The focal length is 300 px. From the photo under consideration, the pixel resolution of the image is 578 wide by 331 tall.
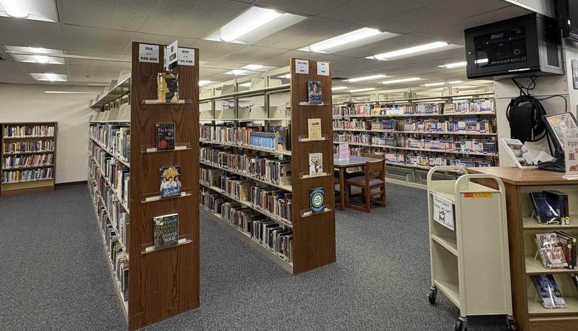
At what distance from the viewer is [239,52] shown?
454 centimetres

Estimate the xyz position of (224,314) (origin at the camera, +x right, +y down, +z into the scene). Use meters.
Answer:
(-0.53, 1.22, 2.42)

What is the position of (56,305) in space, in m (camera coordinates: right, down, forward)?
(-2.04, 1.22, 2.59)

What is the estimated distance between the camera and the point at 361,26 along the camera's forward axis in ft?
11.2

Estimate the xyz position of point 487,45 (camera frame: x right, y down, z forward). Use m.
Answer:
(2.09, -1.26, 3.12)

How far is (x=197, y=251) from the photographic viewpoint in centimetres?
247

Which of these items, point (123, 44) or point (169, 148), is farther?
point (123, 44)

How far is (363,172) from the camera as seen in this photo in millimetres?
5824

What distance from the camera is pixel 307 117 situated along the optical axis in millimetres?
3029

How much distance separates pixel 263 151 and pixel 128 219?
7.13ft

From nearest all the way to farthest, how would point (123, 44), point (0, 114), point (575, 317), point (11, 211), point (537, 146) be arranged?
1. point (575, 317)
2. point (537, 146)
3. point (123, 44)
4. point (11, 211)
5. point (0, 114)

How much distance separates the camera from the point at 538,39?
2738 millimetres

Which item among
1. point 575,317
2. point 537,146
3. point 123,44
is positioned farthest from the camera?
point 123,44

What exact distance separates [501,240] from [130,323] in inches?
108

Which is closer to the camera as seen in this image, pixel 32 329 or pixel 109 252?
pixel 32 329

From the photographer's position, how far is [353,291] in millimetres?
2713

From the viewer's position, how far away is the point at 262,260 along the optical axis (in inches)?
134

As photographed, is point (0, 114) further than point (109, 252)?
Yes

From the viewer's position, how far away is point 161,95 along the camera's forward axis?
7.25 feet

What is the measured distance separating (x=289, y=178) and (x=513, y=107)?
2394 mm

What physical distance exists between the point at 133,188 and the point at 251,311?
4.48ft

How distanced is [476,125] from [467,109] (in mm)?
368

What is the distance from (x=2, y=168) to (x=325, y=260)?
7.93m
